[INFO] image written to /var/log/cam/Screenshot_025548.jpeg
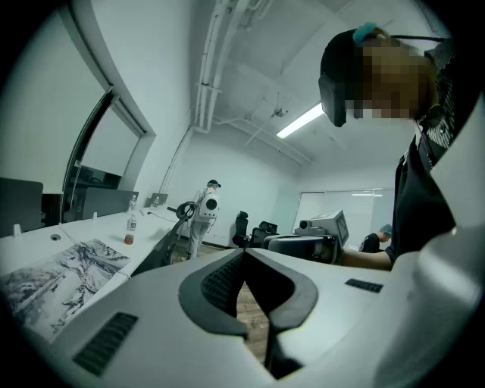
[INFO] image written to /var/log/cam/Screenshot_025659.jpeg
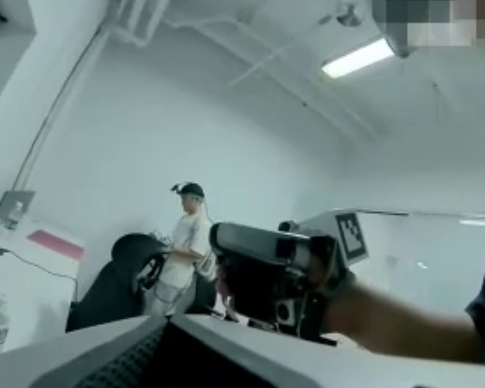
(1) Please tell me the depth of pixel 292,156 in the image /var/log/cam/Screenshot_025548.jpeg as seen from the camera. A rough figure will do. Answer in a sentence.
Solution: Pixel 292,156 in the image /var/log/cam/Screenshot_025548.jpeg lies at roughly 3.3m from the camera.
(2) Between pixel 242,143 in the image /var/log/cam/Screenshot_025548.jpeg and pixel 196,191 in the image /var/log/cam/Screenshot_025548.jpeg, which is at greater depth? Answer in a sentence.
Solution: Of pixel 242,143 in the image /var/log/cam/Screenshot_025548.jpeg and pixel 196,191 in the image /var/log/cam/Screenshot_025548.jpeg, the more remote from the camera is pixel 242,143 in the image /var/log/cam/Screenshot_025548.jpeg.
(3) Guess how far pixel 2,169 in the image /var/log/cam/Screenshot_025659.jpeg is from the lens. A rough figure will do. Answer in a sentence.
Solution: The estimated depth of pixel 2,169 in the image /var/log/cam/Screenshot_025659.jpeg from the camera is 1.1m.
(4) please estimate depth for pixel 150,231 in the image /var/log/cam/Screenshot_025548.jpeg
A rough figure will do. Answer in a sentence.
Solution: Along the camera's viewing axis, pixel 150,231 in the image /var/log/cam/Screenshot_025548.jpeg is 0.9m out.
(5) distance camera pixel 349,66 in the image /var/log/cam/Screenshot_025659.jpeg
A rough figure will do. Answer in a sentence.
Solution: In camera coordinates, pixel 349,66 in the image /var/log/cam/Screenshot_025659.jpeg has a depth of 2.1m.
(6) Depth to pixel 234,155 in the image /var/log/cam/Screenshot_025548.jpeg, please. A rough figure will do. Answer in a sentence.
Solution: Measured from the camera, pixel 234,155 in the image /var/log/cam/Screenshot_025548.jpeg is 2.8m away.
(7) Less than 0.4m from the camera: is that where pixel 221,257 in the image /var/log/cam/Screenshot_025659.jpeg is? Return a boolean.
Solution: True
